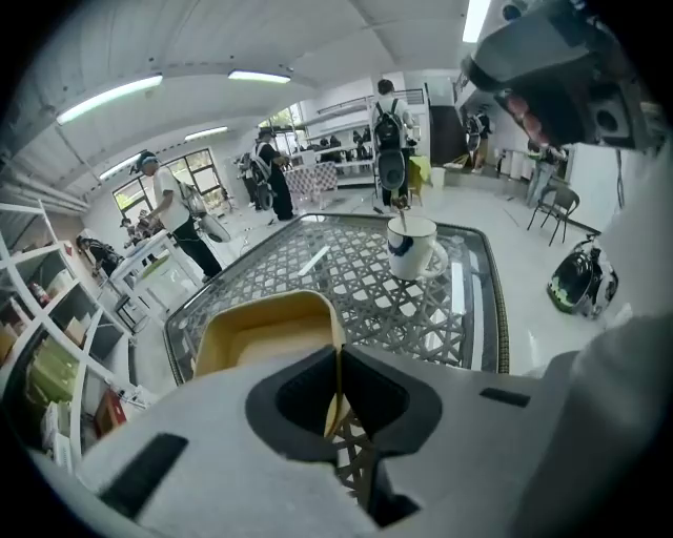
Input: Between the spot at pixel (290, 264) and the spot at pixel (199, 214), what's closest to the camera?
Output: spot at pixel (290, 264)
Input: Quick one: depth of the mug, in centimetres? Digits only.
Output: 21.4
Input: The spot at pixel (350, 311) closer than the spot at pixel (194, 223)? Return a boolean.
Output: True
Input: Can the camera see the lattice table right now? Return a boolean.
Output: True
